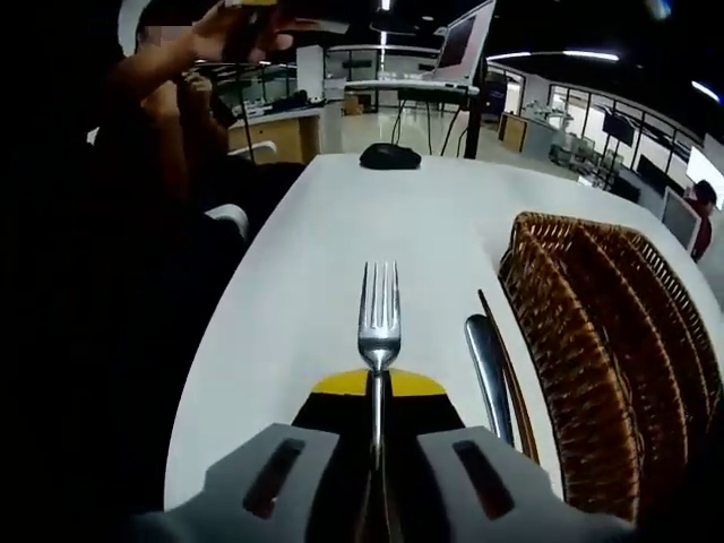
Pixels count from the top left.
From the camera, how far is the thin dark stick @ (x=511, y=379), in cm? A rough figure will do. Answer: around 11 cm
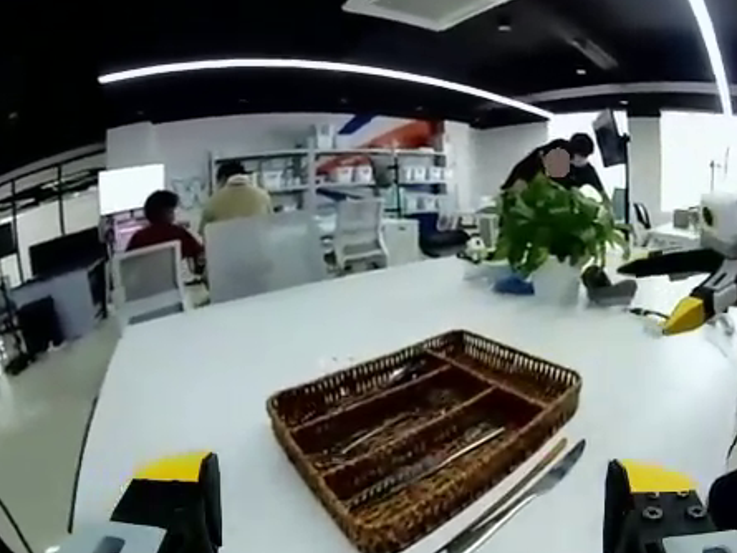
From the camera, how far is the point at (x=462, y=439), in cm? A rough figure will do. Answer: around 38 cm
